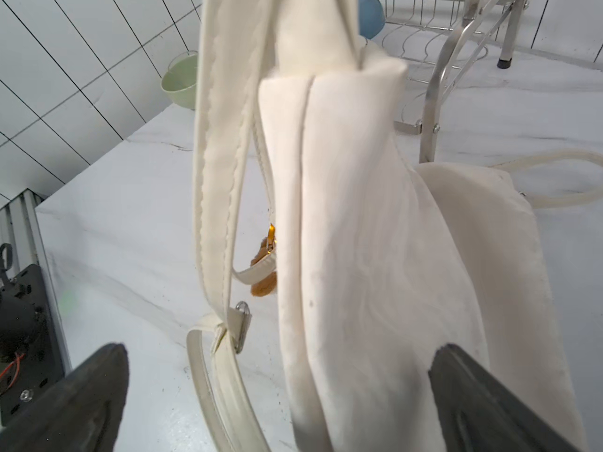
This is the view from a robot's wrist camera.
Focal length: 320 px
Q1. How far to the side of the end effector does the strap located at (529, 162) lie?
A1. Right: 27.4 cm

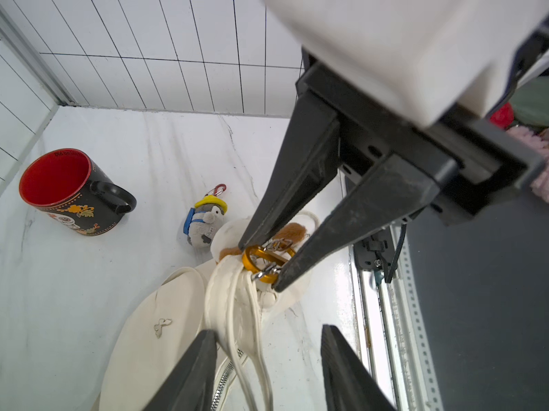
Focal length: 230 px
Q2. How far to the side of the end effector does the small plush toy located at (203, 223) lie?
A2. Left: 9.2 cm

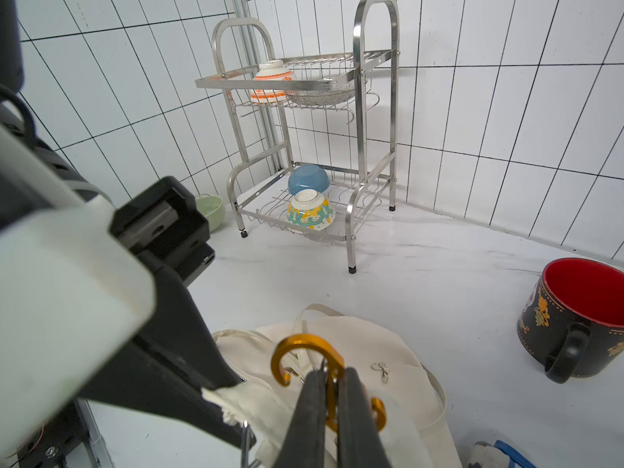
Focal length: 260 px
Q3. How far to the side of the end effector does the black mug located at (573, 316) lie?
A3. Right: 27.8 cm

